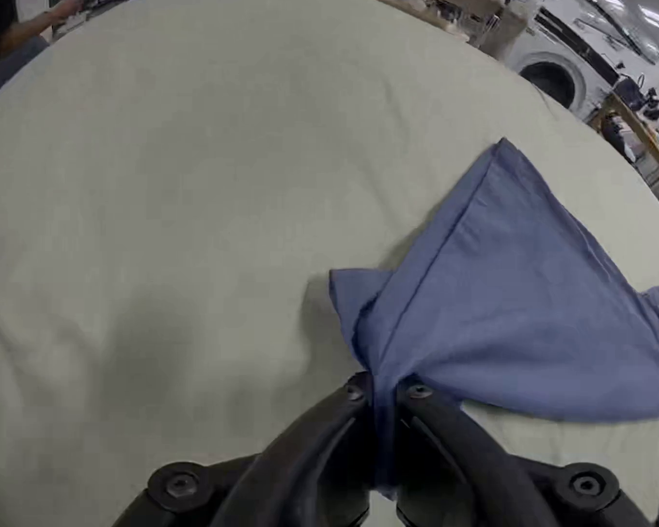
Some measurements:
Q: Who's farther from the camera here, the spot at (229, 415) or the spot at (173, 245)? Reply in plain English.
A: The spot at (173, 245) lies farther out.
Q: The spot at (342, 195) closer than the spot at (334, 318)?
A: no
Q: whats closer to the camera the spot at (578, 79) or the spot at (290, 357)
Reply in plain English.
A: The spot at (290, 357), it seems.
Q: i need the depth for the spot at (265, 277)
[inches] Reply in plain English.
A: Estimated at 6.4 inches.
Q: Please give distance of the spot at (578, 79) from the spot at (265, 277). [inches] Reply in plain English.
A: I'd say 64.2 inches.
